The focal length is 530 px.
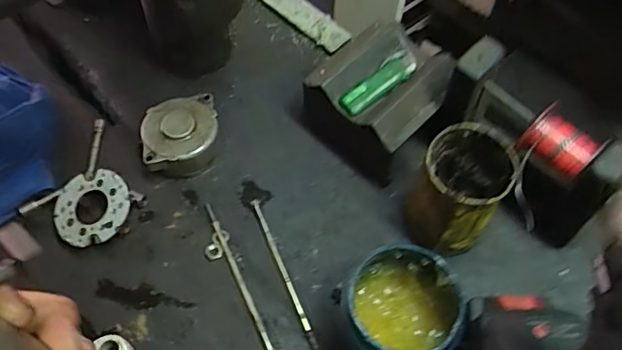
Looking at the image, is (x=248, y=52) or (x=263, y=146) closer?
(x=263, y=146)

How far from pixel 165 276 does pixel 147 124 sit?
160mm

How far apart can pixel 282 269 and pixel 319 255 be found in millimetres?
39

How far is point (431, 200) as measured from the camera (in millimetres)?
448

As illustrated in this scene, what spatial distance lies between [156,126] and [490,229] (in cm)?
35.2

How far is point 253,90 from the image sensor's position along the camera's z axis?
62.0 cm

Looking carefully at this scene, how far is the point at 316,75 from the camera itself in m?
0.525

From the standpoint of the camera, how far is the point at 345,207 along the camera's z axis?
1.754 ft

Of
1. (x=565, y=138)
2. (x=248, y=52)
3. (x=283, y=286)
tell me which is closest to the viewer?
(x=565, y=138)

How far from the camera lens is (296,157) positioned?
1.875ft

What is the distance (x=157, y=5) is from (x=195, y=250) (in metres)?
0.226

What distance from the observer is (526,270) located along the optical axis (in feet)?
1.690

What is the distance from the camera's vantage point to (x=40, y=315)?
0.775ft

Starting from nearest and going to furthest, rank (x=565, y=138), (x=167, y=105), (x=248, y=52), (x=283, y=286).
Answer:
1. (x=565, y=138)
2. (x=283, y=286)
3. (x=167, y=105)
4. (x=248, y=52)

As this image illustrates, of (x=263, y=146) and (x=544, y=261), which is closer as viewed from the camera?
(x=544, y=261)

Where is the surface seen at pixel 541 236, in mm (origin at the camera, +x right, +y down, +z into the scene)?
(228, 61, 519)

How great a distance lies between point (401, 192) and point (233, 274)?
0.621 feet

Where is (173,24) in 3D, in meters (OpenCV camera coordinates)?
(-0.119, -0.130, 0.455)

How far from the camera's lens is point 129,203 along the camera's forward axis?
507 millimetres

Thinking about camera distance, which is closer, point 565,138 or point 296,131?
point 565,138

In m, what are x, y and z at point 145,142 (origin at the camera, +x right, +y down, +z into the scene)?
(-0.168, -0.033, 0.536)

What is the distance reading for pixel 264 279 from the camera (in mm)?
500

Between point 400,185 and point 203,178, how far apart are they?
0.206 m
